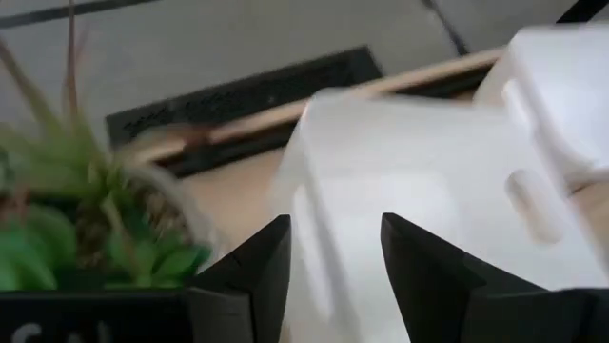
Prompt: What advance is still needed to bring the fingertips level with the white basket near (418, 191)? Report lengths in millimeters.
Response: I'd say 128 mm.

